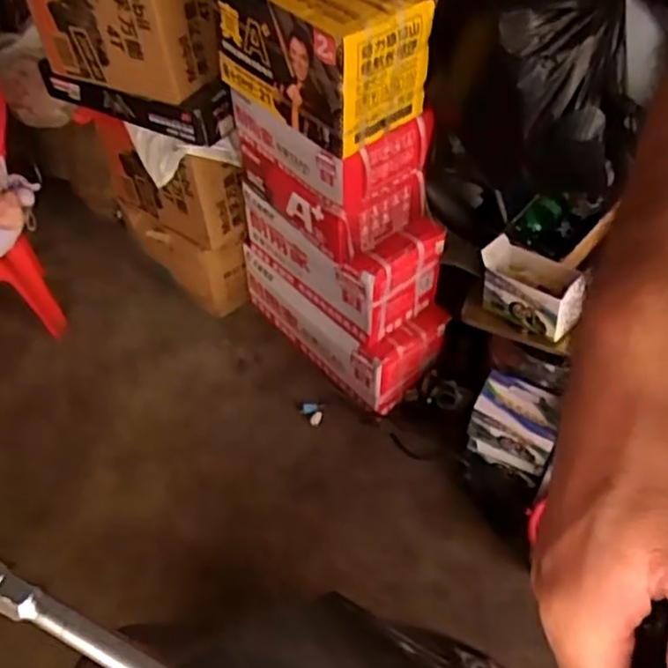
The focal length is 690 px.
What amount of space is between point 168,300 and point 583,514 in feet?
5.799

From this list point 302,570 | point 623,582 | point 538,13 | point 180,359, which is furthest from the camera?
point 180,359

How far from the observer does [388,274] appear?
4.404 feet

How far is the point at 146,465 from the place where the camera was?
151.5 centimetres

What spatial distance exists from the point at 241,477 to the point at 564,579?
4.358 ft

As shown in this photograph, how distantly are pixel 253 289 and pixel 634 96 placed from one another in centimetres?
102.7

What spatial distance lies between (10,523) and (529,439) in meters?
1.049

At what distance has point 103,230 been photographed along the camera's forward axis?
83.85 inches

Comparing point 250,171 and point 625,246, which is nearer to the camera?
point 625,246

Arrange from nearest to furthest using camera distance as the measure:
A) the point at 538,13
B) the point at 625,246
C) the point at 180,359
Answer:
the point at 625,246 → the point at 538,13 → the point at 180,359

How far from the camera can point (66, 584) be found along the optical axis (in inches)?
54.22

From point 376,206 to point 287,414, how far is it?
565 mm

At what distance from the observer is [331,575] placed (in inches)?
55.08

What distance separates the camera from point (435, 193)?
151.3 centimetres

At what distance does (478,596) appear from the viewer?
134.2 cm

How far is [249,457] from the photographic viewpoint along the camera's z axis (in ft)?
5.018

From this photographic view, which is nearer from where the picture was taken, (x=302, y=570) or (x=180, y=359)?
(x=302, y=570)

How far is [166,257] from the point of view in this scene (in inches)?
68.86

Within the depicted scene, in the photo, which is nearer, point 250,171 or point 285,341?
point 250,171

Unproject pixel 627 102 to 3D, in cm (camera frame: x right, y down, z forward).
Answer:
(43.1, -34.0, 101.8)

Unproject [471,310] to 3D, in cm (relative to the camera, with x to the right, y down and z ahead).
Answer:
(27.5, -4.7, 138.8)

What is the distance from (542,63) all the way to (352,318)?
0.629 metres

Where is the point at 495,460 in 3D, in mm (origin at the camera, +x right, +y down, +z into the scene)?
(341, 267, 1459)
